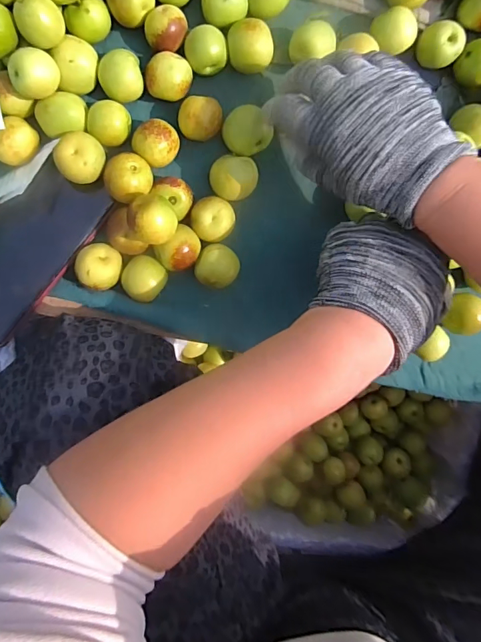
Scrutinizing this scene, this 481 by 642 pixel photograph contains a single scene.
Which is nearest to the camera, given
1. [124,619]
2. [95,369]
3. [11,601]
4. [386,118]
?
[11,601]

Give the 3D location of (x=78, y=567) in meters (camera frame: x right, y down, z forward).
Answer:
(-0.079, 0.117, 0.225)

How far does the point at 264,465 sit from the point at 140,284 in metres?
0.373

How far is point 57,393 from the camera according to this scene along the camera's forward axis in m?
0.277

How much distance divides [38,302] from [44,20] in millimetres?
210

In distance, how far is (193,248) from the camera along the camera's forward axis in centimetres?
34.4

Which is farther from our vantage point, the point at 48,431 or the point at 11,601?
the point at 48,431

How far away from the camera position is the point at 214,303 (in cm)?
38.7

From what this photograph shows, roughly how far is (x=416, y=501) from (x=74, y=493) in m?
0.528

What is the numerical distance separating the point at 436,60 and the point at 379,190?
17.4 centimetres

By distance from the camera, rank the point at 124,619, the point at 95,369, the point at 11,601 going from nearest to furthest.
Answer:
the point at 11,601
the point at 124,619
the point at 95,369

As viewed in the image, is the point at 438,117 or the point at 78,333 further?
the point at 78,333

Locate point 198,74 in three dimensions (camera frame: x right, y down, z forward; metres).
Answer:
(-0.034, -0.204, 0.332)

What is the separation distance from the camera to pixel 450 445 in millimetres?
616

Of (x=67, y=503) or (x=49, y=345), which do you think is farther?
(x=49, y=345)

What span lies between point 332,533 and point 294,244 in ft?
1.399

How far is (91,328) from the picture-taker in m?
0.316

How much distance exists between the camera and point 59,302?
351 millimetres

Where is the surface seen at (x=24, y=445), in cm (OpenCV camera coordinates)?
(-13.5, 7.5, 27.7)

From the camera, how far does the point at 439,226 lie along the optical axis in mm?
264

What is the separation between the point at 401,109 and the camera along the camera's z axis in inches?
10.01

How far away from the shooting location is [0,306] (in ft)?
1.107

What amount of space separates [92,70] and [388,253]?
26.3 cm
